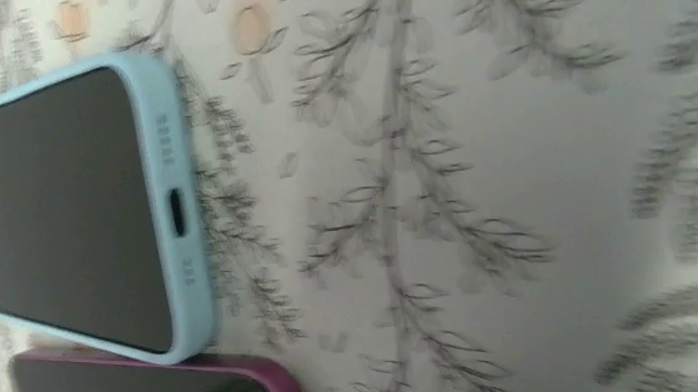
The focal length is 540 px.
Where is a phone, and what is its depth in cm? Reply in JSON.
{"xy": [63, 162], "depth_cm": 14.4}
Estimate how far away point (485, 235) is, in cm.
8.5
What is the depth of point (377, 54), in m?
0.089
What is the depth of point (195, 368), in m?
0.134
